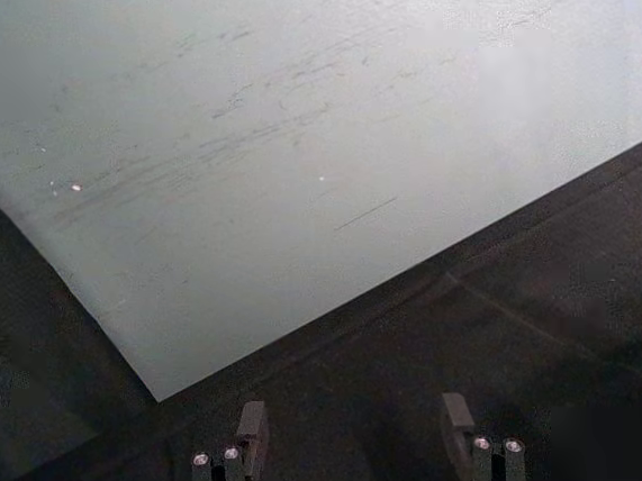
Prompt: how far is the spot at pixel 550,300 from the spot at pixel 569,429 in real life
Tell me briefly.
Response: ~116 mm

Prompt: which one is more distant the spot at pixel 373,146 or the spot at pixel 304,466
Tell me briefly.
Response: Looks like the spot at pixel 373,146.

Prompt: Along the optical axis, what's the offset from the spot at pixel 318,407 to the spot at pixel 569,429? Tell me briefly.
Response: Something like -87 mm.

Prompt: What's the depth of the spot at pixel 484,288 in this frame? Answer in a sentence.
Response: I'd say 384 mm.

